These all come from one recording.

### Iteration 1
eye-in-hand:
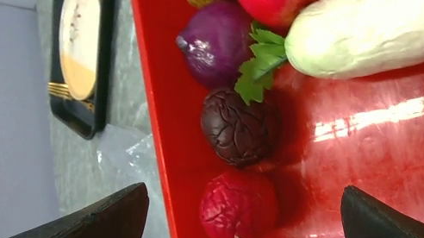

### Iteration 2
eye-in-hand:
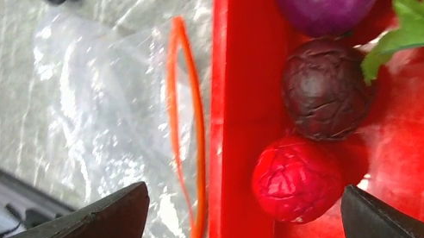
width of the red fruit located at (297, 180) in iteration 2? The red fruit located at (297, 180) in iteration 2: about 6.6 cm.
